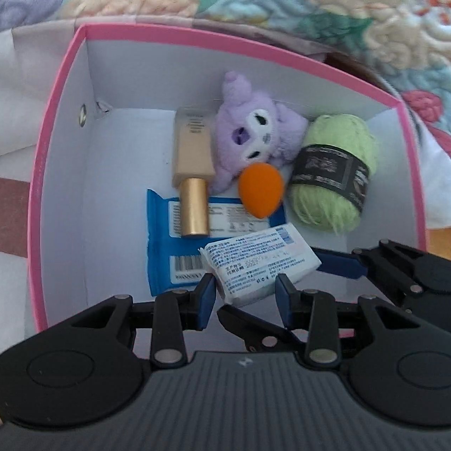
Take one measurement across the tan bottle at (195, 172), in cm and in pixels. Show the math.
True size ≈ 3.2 cm
Edges: (173, 172), (215, 173)
Size in pixels = sqrt((215 - 173)^2 + (173 - 172)^2) = 42 px
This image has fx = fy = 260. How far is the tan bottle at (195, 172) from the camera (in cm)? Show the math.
Depth = focal length * true size / size in pixels = 260 * 3.2 / 42 = 19.8 cm
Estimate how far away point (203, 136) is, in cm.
20.5
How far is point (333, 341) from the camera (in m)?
0.066
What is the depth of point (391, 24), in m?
0.128
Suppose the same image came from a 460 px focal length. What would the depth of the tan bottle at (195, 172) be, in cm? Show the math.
Depth = focal length * true size / size in pixels = 460 * 3.2 / 42 = 35.0 cm
